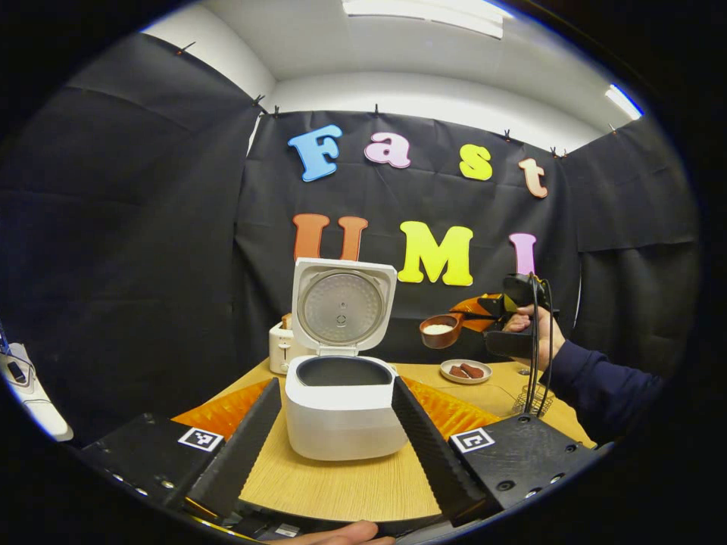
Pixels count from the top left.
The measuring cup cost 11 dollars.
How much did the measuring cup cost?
11 dollars

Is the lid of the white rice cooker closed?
No, the rice cooker's lid is standing open.

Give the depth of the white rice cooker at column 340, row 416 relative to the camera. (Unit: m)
0.266

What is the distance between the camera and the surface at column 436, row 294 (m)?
0.953

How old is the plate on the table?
I can't tell the plate's age from the photo.

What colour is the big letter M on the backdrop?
Bright yellow

